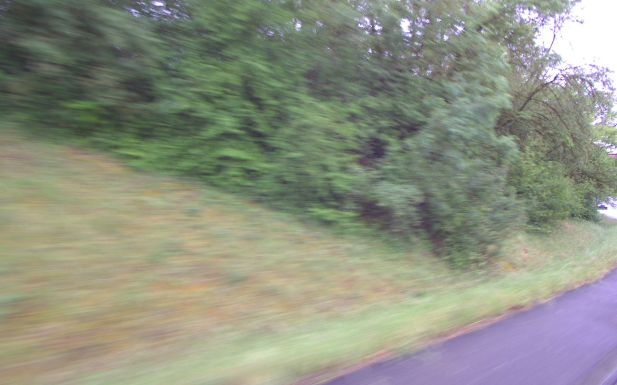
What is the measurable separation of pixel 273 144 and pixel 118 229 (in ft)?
10.6

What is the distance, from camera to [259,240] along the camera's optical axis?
22.4ft

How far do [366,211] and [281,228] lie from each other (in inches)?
92.2

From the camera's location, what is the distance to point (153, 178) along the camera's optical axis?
24.1 ft

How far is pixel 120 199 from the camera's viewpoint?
21.5 ft

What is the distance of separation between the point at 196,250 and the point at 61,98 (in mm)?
4969

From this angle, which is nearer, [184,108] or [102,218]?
[102,218]

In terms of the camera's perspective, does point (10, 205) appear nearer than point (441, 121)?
Yes

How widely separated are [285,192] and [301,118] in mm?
1566

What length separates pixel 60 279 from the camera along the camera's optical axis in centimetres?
455

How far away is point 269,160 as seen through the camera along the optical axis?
9.08 m

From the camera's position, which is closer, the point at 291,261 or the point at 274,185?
the point at 291,261

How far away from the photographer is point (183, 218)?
21.9ft

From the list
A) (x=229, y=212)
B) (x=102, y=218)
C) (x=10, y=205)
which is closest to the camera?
(x=10, y=205)

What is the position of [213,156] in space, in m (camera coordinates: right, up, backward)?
(-1.81, 0.65, -8.09)

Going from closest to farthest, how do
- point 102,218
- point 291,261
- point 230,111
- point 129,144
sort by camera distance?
point 102,218 → point 291,261 → point 129,144 → point 230,111

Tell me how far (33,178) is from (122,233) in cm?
171

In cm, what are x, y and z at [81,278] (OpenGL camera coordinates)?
(-249, -91, -465)

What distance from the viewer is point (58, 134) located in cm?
773

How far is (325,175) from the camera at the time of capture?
792cm

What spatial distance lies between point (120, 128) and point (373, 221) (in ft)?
17.8

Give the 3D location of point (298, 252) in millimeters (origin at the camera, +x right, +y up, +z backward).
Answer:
(-156, -936, -6807)

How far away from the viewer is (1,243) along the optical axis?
15.6ft
